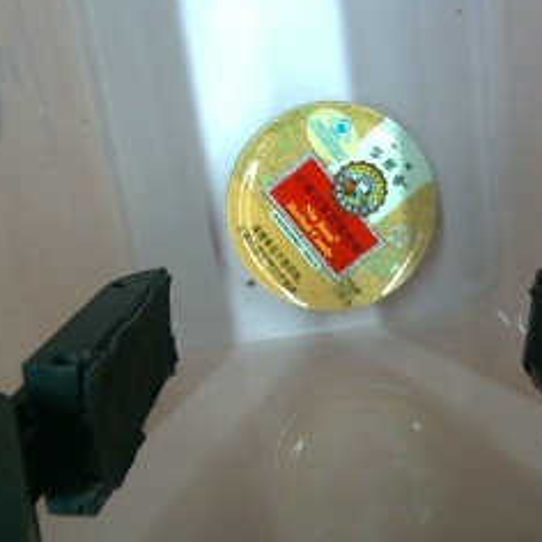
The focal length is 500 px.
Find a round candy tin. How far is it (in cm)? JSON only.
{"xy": [331, 189], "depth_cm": 16.2}
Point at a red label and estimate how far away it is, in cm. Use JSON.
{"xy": [341, 237], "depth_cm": 16.6}
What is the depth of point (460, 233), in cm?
18.9
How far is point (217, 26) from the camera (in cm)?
17.5
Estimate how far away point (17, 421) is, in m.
0.066
